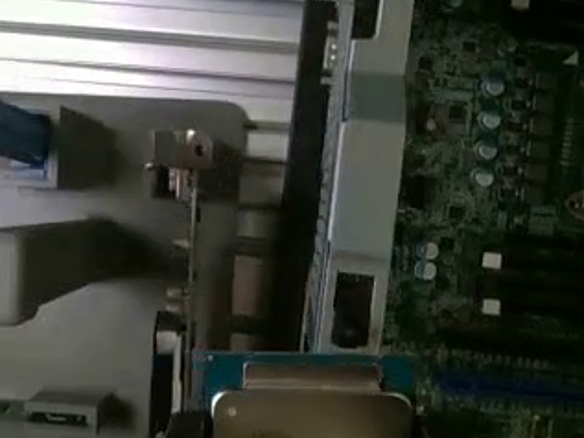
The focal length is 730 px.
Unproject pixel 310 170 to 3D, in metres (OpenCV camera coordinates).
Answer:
(0.008, -0.023, 0.345)

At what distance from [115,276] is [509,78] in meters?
0.209

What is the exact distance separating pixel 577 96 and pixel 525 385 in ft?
0.446

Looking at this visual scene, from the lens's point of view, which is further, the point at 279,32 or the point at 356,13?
the point at 279,32

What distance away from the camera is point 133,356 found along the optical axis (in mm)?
353

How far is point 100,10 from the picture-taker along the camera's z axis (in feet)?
1.182

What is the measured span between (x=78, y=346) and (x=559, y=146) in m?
0.249

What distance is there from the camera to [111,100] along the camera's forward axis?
35.7 cm

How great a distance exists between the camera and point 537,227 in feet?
1.123

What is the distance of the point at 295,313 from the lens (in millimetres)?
359

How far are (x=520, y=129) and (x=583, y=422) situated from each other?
0.460ft

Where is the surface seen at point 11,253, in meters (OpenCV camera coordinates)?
(-0.086, 0.010, 0.217)

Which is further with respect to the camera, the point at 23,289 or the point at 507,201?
the point at 507,201

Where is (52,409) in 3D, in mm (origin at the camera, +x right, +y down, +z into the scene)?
(-113, 90, 334)

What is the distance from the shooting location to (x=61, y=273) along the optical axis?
0.872 feet

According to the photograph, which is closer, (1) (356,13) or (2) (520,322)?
(1) (356,13)

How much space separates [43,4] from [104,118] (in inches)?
2.65

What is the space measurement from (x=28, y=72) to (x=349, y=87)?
22.3cm

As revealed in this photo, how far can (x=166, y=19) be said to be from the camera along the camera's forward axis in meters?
0.360

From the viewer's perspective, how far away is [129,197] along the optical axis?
1.159 ft

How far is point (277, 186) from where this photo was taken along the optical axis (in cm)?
36.1
